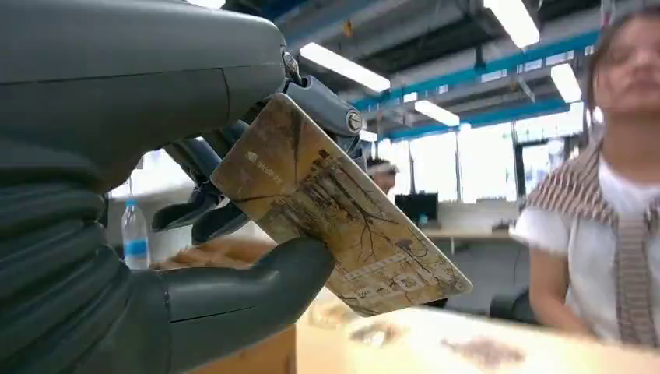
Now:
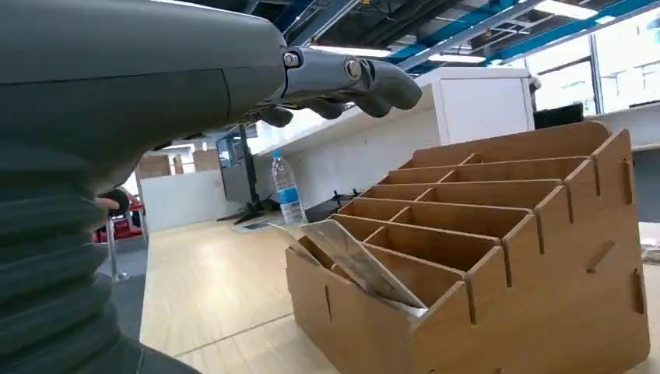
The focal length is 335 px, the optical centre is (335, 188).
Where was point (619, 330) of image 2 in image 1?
out of view
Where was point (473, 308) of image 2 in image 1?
out of view
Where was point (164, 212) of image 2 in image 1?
out of view
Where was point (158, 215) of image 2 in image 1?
out of view
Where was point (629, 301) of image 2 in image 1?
out of view
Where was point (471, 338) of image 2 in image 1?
out of view
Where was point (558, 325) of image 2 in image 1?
out of view
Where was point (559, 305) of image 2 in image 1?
out of view
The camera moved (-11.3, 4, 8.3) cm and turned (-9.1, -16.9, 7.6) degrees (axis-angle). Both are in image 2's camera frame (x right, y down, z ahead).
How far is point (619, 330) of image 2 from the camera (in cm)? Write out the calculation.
Match in image 1: out of view, so can't triangulate
Depth: about 17.9 cm
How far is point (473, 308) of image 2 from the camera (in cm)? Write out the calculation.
Match in image 1: out of view, so can't triangulate
Depth: about 13.8 cm
